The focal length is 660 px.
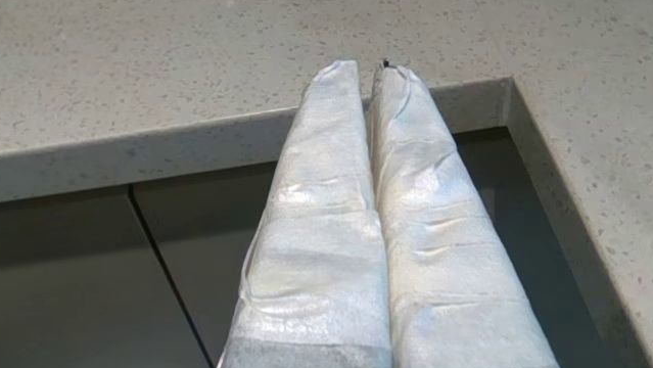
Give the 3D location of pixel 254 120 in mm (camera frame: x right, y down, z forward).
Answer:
(-38, -33, 336)

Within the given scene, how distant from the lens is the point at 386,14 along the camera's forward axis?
381mm

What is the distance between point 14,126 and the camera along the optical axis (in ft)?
1.130

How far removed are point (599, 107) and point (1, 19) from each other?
0.359 meters

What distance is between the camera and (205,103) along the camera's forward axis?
1.130 ft

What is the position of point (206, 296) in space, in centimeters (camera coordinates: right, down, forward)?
(-8.8, 8.1, 48.5)

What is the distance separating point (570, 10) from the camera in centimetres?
37.0

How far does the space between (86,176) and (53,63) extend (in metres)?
0.080

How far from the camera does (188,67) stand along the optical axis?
36.3 cm

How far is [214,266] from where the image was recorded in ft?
1.487

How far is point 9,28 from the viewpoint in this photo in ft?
1.308

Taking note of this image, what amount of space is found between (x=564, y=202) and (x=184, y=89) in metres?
0.200

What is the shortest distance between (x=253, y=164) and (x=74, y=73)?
116 millimetres

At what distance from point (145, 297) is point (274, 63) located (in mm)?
214

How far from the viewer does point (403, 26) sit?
37.3 centimetres

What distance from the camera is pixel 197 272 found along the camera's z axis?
45.8 cm

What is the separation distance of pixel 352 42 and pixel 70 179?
17.1 centimetres

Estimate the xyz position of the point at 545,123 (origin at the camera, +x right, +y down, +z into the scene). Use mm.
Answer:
(105, -30, 320)
